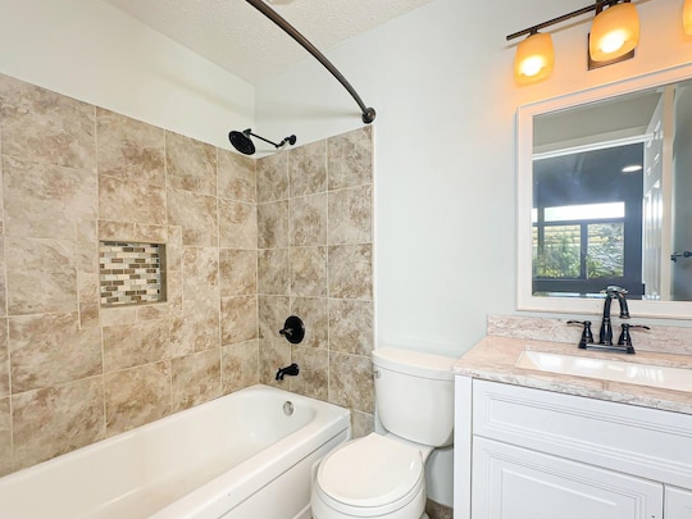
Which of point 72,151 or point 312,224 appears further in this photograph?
point 312,224

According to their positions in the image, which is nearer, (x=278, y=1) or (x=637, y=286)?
(x=637, y=286)

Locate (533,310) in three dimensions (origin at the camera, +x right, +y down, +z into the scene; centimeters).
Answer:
(78, 22, 136)

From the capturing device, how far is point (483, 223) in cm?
148

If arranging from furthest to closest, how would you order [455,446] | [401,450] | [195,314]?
[195,314], [401,450], [455,446]

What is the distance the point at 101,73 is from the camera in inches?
62.7

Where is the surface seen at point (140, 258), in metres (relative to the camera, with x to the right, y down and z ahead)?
(-1.07, 0.00, 1.72)

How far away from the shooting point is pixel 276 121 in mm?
2177

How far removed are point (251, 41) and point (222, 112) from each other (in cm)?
43

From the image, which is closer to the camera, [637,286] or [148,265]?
[637,286]

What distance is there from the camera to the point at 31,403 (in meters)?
1.32

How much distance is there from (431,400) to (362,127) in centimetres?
141

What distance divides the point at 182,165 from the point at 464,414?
1837mm

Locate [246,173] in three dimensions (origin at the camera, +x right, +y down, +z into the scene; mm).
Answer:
(-651, -553, 2208)

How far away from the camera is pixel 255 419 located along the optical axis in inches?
80.6

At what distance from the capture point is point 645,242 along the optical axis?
1.21 m

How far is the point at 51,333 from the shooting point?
139cm

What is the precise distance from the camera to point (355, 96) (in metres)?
1.65

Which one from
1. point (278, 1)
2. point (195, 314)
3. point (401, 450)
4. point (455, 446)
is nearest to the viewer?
point (455, 446)

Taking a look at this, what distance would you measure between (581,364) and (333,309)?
1168 millimetres

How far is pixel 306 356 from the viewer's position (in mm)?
1988

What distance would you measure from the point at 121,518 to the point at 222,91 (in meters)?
2.31

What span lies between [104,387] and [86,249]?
649mm
